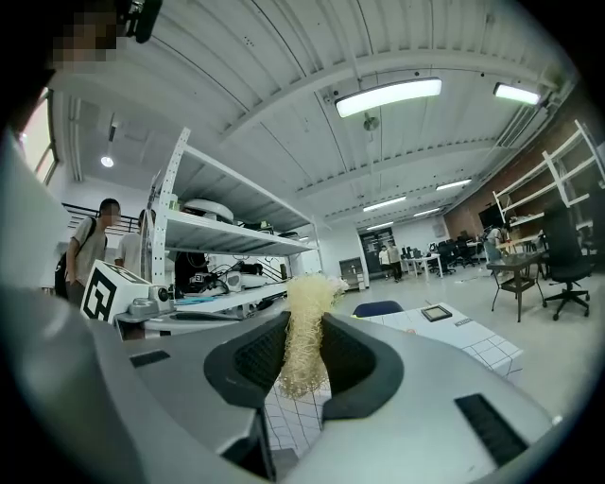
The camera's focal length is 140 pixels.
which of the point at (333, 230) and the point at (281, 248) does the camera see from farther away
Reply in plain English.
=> From the camera's viewpoint, the farther of the point at (333, 230) and the point at (281, 248) is the point at (333, 230).
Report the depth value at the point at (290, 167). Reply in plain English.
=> The estimated depth of the point at (290, 167) from the camera is 7.8 ft.
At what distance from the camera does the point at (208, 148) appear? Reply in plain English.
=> Relative to the camera, the point at (208, 148) sits at a depth of 4.9 ft.
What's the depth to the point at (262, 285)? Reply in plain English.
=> The distance between the lens and the point at (262, 285) is 4.2 ft.
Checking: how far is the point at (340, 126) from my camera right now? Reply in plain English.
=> The point at (340, 126) is at a depth of 5.4 ft.
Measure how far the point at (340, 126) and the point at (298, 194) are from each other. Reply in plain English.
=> As the crow flies, the point at (340, 126) to the point at (298, 194) is 5.6 ft.
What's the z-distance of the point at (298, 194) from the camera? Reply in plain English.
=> The point at (298, 194) has a depth from the camera of 10.3 ft.
